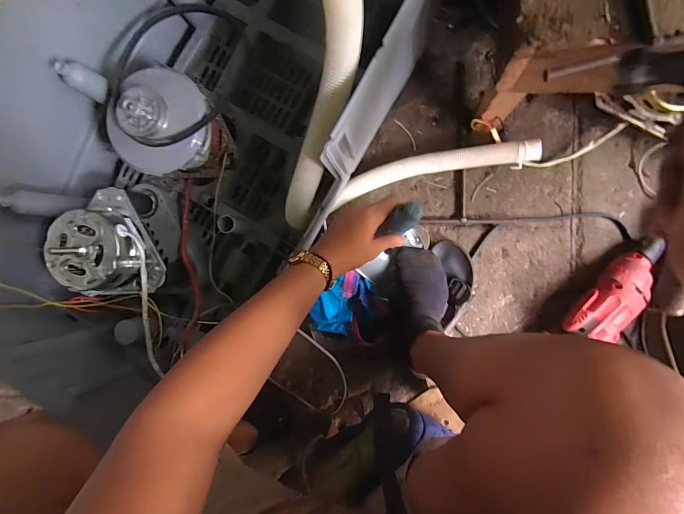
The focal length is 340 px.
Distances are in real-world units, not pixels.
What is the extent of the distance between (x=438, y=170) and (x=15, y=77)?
65.5 centimetres

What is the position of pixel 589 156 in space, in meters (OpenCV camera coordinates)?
(0.442, -0.179, 0.609)

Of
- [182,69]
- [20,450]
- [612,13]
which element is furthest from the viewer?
[182,69]

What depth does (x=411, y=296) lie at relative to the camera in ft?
1.968

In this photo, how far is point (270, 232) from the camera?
1.958 ft

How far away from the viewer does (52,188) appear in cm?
58.1

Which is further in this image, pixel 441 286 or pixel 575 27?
pixel 441 286

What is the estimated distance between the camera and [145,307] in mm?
513

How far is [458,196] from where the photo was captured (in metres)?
0.644

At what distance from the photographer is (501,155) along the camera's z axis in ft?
1.961

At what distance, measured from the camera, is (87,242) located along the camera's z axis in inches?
18.73

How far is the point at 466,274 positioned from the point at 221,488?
0.499 meters

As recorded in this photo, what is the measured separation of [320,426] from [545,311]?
18.80 inches

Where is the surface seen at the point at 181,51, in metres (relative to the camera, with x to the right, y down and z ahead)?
(-0.287, -0.367, 0.613)

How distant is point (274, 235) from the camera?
0.599m

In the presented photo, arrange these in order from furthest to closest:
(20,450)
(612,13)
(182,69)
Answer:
(182,69), (20,450), (612,13)

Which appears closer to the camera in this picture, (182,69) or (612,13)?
(612,13)

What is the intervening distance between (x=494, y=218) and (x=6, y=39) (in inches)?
30.53

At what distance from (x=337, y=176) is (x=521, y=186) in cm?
37.3

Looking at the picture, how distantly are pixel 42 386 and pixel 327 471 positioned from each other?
0.395m

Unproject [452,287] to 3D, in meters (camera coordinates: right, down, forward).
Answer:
(0.203, 0.057, 0.629)

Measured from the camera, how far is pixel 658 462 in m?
0.155
